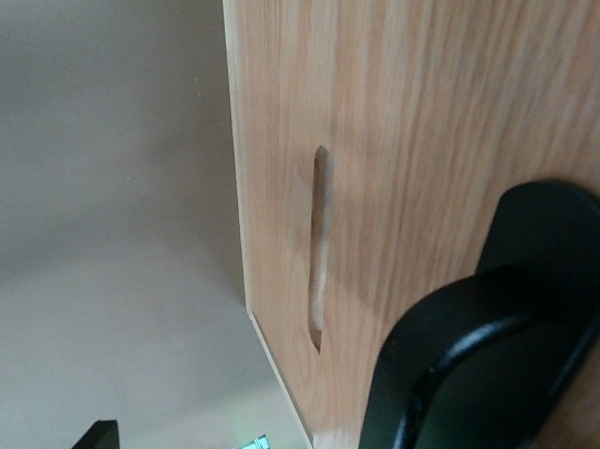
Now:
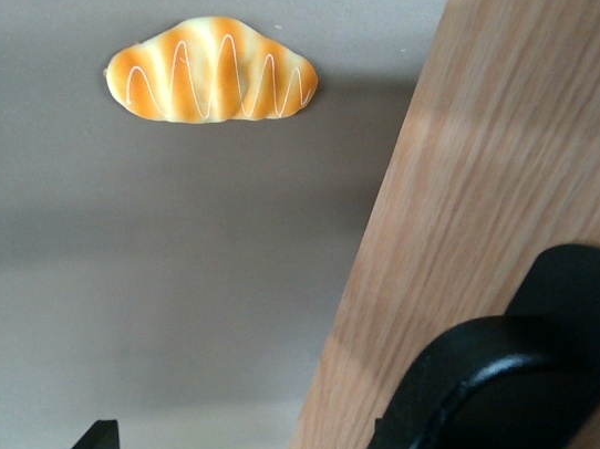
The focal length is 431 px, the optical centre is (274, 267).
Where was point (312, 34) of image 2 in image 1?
out of view
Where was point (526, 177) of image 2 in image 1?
moved
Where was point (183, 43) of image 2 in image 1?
out of view
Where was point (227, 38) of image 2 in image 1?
out of view
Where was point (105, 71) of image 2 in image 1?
out of view
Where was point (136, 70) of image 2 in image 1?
out of view
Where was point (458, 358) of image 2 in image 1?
on the gripper
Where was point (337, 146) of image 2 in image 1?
out of view
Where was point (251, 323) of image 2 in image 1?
[34, 331]
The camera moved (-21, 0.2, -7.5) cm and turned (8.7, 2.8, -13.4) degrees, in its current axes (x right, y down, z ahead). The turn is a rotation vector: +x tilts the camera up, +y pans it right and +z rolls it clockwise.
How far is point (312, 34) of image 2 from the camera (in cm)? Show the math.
Match in image 1: out of view, so can't triangulate
Depth: about 29.4 cm
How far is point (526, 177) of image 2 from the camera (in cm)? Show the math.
Match in image 1: it moved, so can't triangulate
Depth: about 10.7 cm
